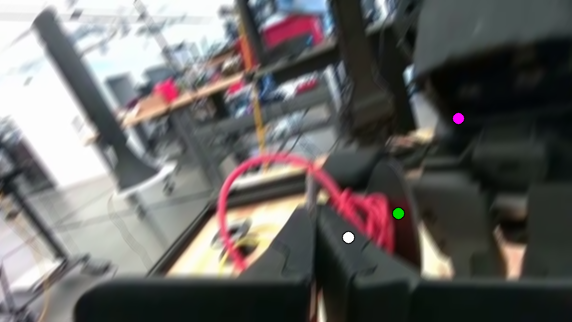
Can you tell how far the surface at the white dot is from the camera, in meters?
0.074 m
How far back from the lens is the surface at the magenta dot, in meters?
0.129 m
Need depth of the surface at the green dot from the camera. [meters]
0.118 m
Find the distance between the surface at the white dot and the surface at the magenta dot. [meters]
0.089 m
